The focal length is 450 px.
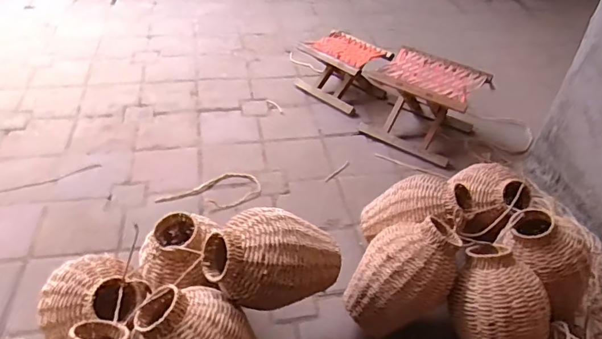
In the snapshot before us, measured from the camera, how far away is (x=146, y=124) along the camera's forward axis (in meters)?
1.565

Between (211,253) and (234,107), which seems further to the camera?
(234,107)

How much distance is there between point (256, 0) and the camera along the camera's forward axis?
2.569 m

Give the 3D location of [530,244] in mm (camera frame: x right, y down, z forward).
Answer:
(480, 156, 942)

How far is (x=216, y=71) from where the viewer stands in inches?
73.82

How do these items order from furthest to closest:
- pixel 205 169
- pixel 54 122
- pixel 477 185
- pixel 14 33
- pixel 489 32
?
pixel 489 32 → pixel 14 33 → pixel 54 122 → pixel 205 169 → pixel 477 185

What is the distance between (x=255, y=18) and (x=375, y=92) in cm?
90.3

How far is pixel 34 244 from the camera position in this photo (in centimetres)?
113.9

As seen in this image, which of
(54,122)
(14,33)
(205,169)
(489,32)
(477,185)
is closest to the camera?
(477,185)

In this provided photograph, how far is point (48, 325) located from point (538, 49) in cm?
244.6

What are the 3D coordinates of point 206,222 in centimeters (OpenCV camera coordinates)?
(-18.6, 10.5, 88.6)

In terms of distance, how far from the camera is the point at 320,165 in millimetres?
1437

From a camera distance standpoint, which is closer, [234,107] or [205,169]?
[205,169]

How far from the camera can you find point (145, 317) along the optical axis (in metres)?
0.733

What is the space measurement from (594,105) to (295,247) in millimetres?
984

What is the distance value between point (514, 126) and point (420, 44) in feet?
2.691

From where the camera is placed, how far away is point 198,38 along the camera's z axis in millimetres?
2091

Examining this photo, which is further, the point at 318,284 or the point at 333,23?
the point at 333,23

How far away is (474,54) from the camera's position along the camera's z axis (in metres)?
2.209

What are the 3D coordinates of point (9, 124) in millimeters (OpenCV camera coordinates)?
(-966, -148, 1498)

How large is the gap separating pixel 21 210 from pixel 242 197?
0.589 m

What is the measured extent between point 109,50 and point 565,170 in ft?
5.891

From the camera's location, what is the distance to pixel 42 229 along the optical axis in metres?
1.181
